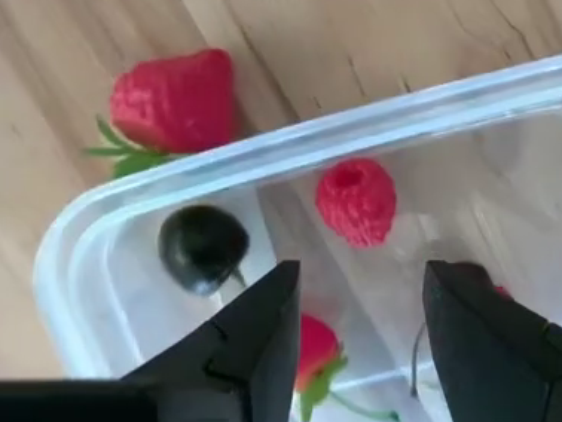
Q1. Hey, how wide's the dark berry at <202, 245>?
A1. Side to side, the width of the dark berry at <202, 245> is about 24 mm.

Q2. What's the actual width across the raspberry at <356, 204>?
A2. For the raspberry at <356, 204>, the width is 22 mm.

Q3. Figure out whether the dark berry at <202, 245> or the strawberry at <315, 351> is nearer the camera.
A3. In the comparison between the strawberry at <315, 351> and the dark berry at <202, 245>, the closer to the camera is the dark berry.

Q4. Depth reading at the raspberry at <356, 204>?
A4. Along the camera's viewing axis, the raspberry at <356, 204> is 128 mm out.

